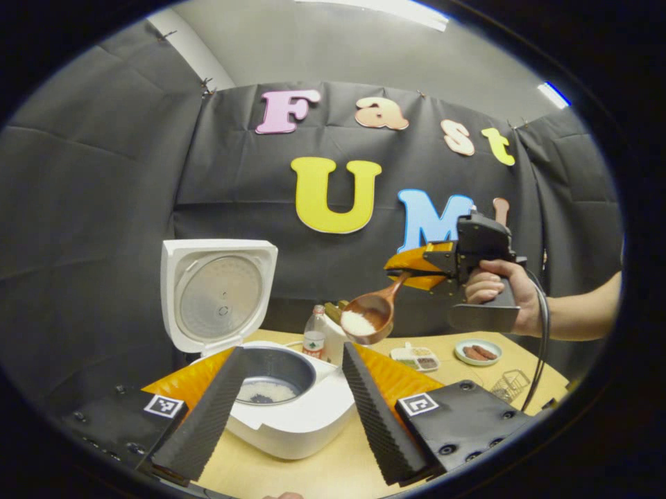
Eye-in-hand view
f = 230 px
quick q: the pot near (266, 391) under 30 in from the cam? Write 1 for yes and 0 for no. -> 1
Find the depth of the point at (195, 336). -> 13.5 in
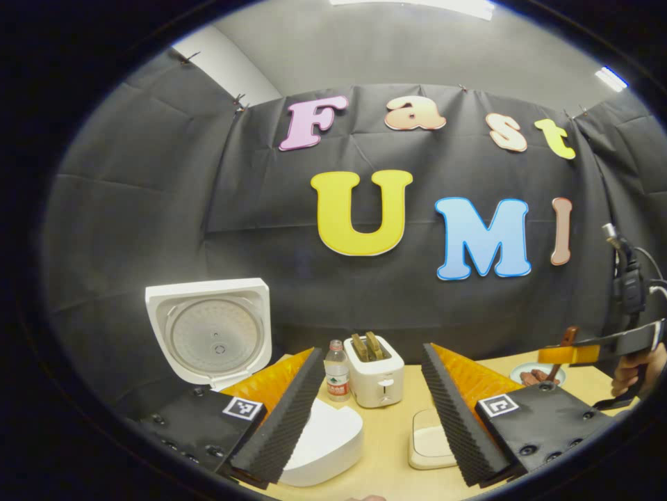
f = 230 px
quick q: the point at (235, 210) under 20 in from the cam? Write 1 for yes and 0 for no. -> 0
Find the depth of the point at (363, 256). -> 30.2 in
